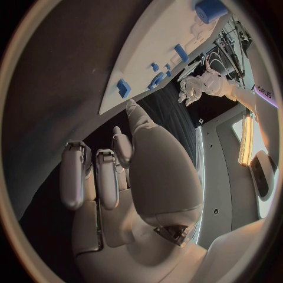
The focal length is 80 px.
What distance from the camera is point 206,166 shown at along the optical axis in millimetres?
1466

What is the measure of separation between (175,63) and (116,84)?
28.6cm

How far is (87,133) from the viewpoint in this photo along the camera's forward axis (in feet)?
0.747

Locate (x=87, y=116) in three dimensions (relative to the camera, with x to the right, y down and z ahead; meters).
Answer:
(-0.121, -0.047, 0.158)

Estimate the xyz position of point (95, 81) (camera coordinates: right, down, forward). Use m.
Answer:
(-0.070, -0.076, 0.101)

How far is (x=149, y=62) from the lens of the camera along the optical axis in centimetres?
13.0

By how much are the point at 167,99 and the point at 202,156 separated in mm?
1568

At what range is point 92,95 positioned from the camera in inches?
4.71

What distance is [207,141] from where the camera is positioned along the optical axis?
1899 mm

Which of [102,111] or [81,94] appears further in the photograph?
[102,111]

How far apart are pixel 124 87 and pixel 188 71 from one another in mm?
1673

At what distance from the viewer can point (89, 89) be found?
0.104 meters

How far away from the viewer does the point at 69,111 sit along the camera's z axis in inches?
3.90

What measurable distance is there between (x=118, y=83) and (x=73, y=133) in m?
0.146

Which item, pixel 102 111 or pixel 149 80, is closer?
pixel 102 111

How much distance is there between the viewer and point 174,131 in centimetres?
112.3

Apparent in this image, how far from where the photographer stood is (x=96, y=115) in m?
0.197

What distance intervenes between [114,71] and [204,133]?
9.955ft

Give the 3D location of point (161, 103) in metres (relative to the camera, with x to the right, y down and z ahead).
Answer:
(0.302, -0.417, 1.037)

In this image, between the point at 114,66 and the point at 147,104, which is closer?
the point at 114,66

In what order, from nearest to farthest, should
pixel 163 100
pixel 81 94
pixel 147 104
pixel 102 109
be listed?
1. pixel 81 94
2. pixel 102 109
3. pixel 147 104
4. pixel 163 100

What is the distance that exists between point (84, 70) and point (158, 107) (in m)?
0.991

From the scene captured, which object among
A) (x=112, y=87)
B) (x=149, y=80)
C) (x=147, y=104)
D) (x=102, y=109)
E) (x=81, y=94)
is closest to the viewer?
(x=81, y=94)
